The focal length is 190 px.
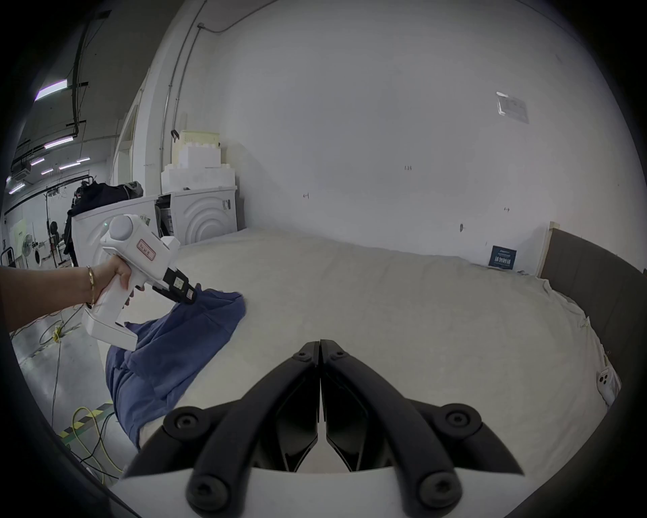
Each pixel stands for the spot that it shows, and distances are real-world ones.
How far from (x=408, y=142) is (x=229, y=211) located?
1.327 m

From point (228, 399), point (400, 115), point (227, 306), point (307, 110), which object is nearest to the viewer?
point (228, 399)

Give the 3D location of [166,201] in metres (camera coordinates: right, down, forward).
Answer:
(-0.997, -0.364, 0.907)

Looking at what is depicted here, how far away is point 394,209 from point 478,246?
538 millimetres

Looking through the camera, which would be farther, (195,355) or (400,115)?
(400,115)

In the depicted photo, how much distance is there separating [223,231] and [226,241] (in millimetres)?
373

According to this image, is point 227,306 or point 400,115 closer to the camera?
point 227,306

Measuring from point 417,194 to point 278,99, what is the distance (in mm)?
1198

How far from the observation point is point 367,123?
3.002 ft

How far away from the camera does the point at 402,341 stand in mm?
371

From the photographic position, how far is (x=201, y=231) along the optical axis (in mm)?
1143

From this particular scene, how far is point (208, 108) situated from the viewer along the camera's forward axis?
4.584ft

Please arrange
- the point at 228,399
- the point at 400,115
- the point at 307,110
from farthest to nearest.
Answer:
1. the point at 307,110
2. the point at 400,115
3. the point at 228,399

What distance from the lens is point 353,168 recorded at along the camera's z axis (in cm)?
104.6

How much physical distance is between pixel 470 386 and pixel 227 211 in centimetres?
161.5

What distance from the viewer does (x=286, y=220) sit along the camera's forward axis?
1.372 m

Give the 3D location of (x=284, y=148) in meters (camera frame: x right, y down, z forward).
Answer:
(-0.276, -0.788, 1.195)

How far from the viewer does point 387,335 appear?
389 mm

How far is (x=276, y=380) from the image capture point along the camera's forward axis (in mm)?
65

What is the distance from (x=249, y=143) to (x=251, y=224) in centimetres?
69.7

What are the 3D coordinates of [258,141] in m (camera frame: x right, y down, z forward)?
(-0.511, -0.922, 1.266)

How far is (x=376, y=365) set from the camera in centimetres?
31.5

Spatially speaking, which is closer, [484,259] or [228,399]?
[228,399]
